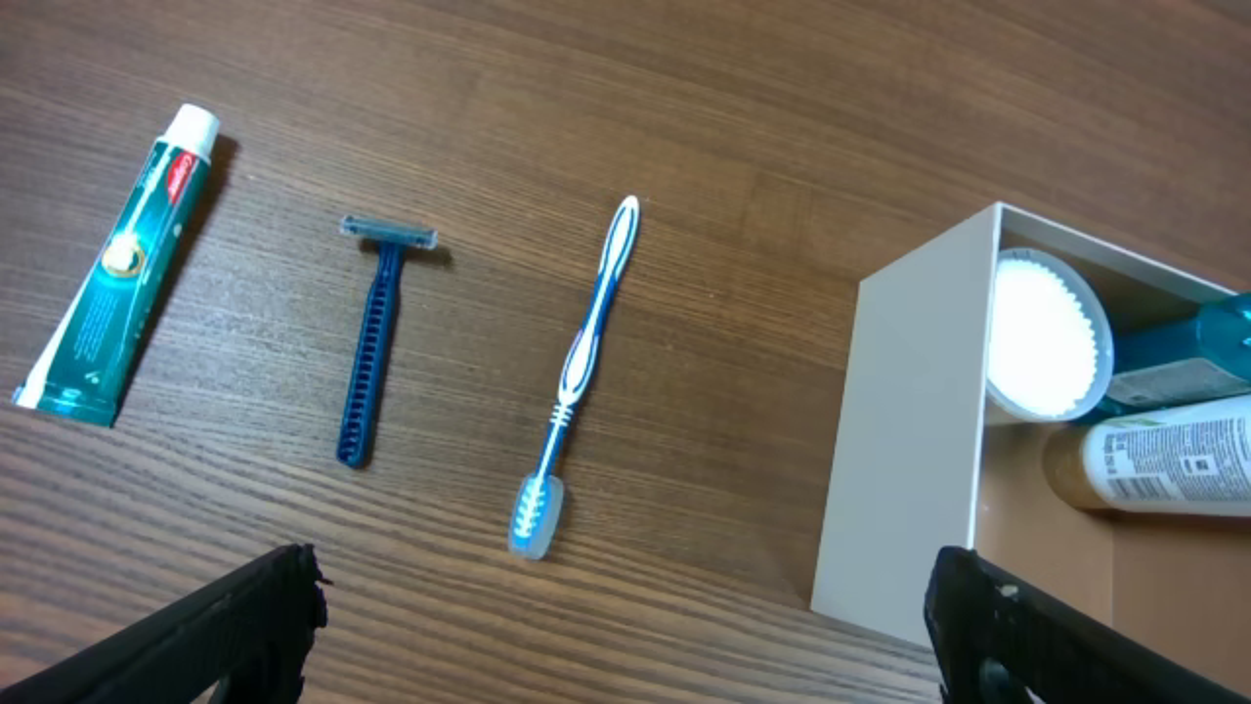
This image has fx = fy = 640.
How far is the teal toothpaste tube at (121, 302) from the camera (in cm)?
27.1
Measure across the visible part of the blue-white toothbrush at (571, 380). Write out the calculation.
Physical span ≈ 17.9 cm
Edges: (524, 555), (619, 206)
Span in pixels = √((619 − 524)² + (555 − 206)²) = 362 px
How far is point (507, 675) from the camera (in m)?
0.277
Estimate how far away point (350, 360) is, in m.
0.292
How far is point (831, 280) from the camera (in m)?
0.360
